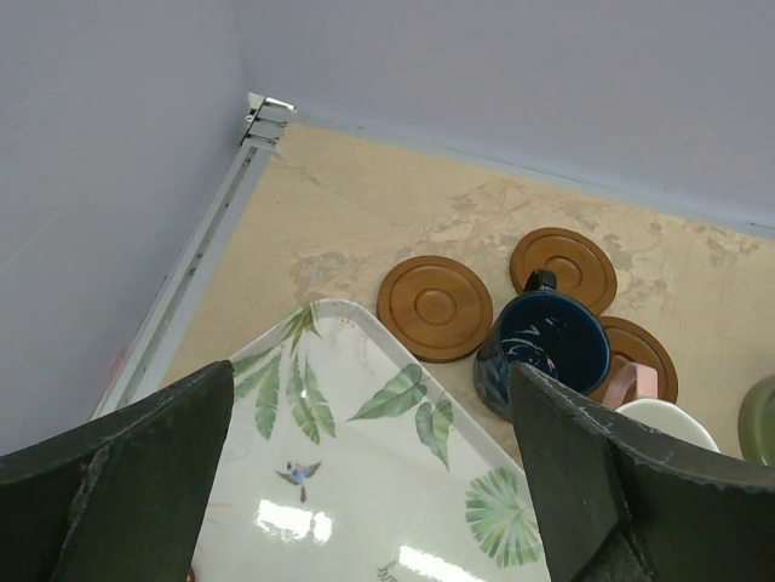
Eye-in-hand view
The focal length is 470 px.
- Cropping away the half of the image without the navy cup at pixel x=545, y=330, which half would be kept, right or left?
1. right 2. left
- 1. right
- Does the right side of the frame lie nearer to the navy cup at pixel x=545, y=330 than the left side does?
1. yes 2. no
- 1. yes
